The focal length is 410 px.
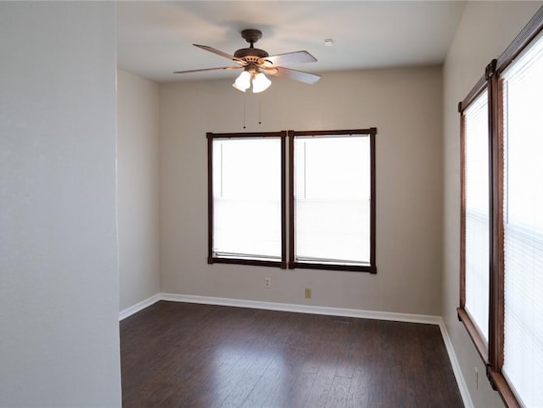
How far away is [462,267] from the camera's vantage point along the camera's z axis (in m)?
2.98

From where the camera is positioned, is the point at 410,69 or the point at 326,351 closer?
the point at 326,351

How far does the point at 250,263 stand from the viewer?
4991 mm

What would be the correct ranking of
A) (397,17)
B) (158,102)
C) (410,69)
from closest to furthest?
1. (397,17)
2. (410,69)
3. (158,102)

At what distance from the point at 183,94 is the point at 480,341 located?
14.1 feet

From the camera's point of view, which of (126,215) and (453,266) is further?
(126,215)

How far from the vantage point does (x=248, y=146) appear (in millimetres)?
4979

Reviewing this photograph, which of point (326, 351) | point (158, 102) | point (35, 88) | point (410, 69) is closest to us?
point (35, 88)

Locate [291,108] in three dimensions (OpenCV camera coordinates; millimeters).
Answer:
(236, -1117, 4750)

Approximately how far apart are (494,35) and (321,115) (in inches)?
106

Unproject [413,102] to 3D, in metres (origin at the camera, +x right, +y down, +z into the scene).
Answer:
(1.55, -1.10, 4.40)

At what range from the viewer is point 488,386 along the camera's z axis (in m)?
2.11

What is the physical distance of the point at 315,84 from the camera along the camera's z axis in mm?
4674

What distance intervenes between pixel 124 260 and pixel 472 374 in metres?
3.66

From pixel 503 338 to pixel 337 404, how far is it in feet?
4.31

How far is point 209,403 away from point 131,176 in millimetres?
2872

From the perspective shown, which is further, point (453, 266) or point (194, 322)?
point (194, 322)

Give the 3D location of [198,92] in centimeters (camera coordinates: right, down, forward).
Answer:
(-92, -140, 512)

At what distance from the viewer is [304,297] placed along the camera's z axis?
4.81 m

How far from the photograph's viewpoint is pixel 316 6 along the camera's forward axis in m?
2.91

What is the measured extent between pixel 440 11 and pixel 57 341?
3183mm

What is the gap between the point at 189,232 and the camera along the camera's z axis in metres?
5.23

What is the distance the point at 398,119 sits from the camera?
14.6 ft
